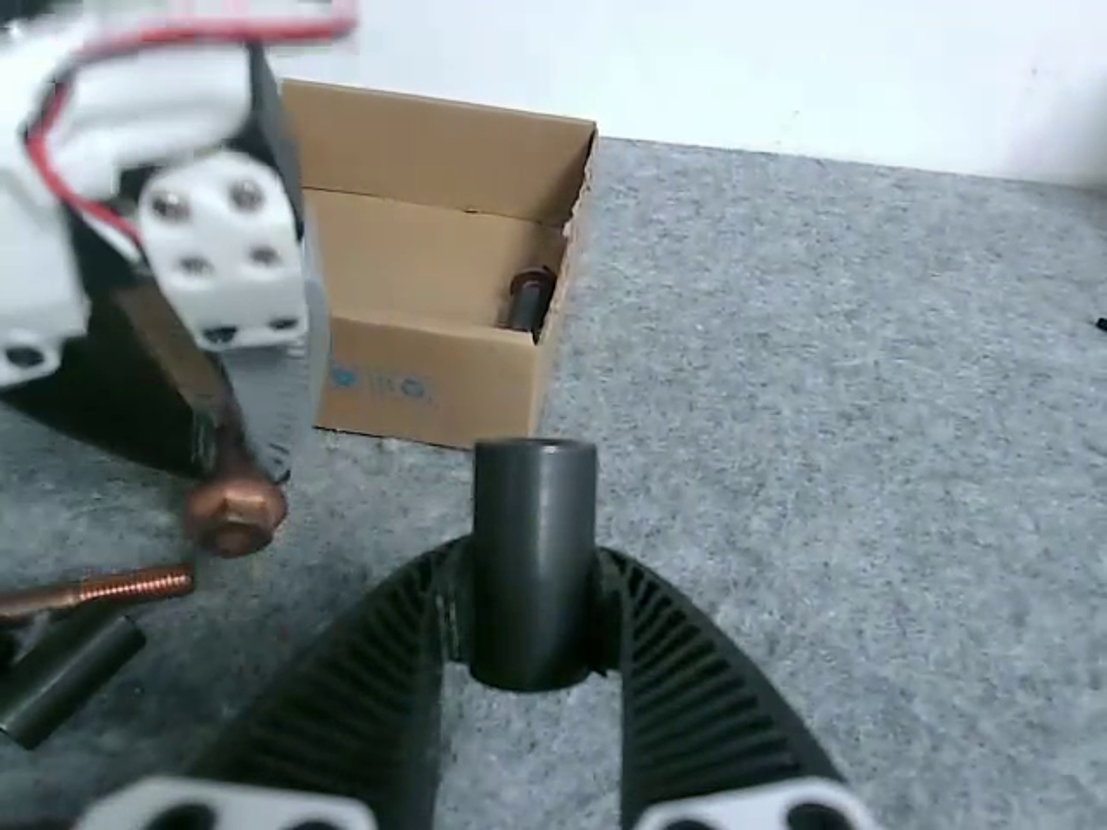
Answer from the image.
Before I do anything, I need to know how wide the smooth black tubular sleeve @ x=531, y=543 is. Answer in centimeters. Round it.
2 centimeters

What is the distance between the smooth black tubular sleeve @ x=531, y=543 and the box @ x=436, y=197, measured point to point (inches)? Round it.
11 inches

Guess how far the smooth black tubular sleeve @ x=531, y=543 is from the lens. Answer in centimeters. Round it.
12 centimeters

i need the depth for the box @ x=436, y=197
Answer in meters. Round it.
0.36 meters

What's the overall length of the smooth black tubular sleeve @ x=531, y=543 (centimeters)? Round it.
4 centimeters

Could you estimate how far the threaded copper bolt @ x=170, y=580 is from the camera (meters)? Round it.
0.22 meters

